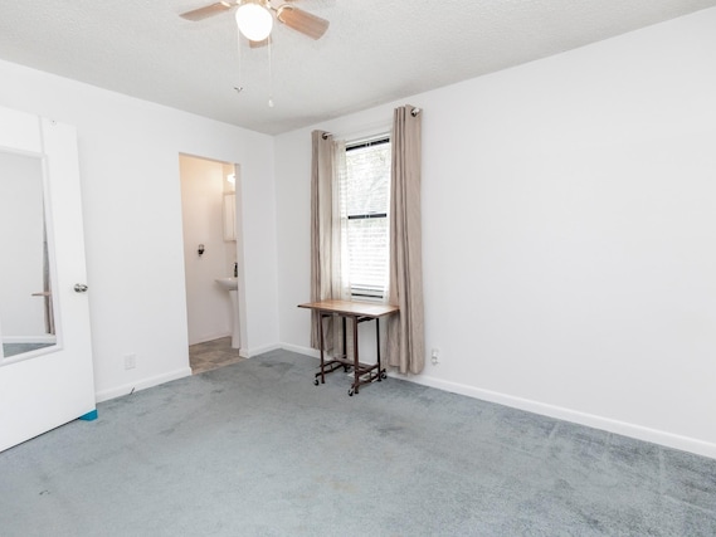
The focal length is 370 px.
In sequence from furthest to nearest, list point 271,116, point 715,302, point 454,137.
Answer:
point 271,116 → point 454,137 → point 715,302

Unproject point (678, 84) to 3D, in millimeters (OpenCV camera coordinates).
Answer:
(1920, -1099, 2184)

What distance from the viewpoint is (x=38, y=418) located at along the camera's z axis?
98.5 inches

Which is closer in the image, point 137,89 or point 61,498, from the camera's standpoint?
point 61,498

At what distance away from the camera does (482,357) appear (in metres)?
3.02

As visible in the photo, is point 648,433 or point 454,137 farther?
point 454,137

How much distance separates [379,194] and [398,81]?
1.00 m

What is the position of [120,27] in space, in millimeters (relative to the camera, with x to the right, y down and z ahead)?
(-1410, -1431, 2179)

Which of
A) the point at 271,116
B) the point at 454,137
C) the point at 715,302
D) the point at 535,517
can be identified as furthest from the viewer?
the point at 271,116

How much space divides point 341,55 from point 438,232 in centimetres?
156

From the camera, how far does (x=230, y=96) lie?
321 centimetres

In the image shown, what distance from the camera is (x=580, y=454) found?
2212mm

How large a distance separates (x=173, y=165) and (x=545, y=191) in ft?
10.8

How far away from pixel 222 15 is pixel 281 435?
8.63 feet

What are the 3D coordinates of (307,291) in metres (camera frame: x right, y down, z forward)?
(-0.58, 0.26, 4.25)

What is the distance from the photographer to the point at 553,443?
7.67ft

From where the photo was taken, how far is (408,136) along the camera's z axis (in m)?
3.17

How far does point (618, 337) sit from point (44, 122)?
13.8ft

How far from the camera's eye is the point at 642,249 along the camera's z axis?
2.32 m

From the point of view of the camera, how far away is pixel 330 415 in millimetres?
2794

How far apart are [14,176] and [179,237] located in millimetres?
1316

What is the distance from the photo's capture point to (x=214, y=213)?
5124 millimetres
